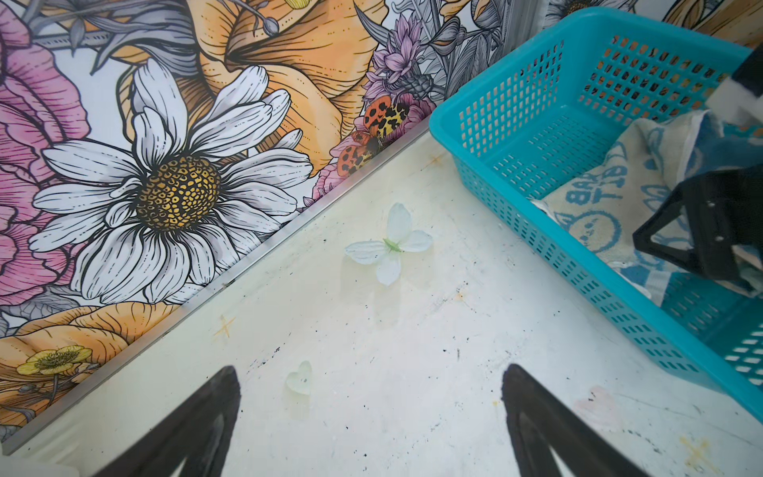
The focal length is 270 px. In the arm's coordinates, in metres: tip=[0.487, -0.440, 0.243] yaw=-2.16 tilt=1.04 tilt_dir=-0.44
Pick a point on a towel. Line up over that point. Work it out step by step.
Towel: at (610, 199)
Going straight down, the gripper lands at: (420, 399)
Offset right in the picture ≈ 0.223 m
Offset up in the picture ≈ 0.169 m
Picture right, in the arm's axes = (cos(yaw), sin(yaw)) = (cos(-2.16), sin(-2.16)) = (-0.556, -0.831)
Picture up, in the arm's axes = (-sin(yaw), cos(yaw)) = (0.831, -0.556)
Move = offset right × picture right + offset up × picture up = 0.223 × (-0.556, -0.831) + 0.169 × (0.831, -0.556) = (0.016, -0.279) m
Goal = tip + move = (0.487, -0.440) + (0.016, -0.279) = (0.503, -0.719) m
Length of the move = √(0.016² + (-0.279)²) = 0.279 m
Lined up to begin with (within 0.02 m)? 0.279 ≥ 0.02, so no
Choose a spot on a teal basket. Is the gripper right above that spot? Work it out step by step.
Teal basket: at (533, 121)
Going straight down, the gripper lands at: (420, 399)
Offset right in the picture ≈ 0.197 m
Offset up in the picture ≈ 0.321 m
Picture right, in the arm's axes = (cos(yaw), sin(yaw)) = (cos(-2.16), sin(-2.16)) = (-0.556, -0.831)
Picture up, in the arm's axes = (-sin(yaw), cos(yaw)) = (0.831, -0.556)
Move = offset right × picture right + offset up × picture up = 0.197 × (-0.556, -0.831) + 0.321 × (0.831, -0.556) = (0.157, -0.342) m
Goal = tip + move = (0.487, -0.440) + (0.157, -0.342) = (0.644, -0.782) m
Length of the move = √(0.157² + (-0.342)²) = 0.376 m
Lined up (within 0.02 m)? 0.376 ≥ 0.02, so no
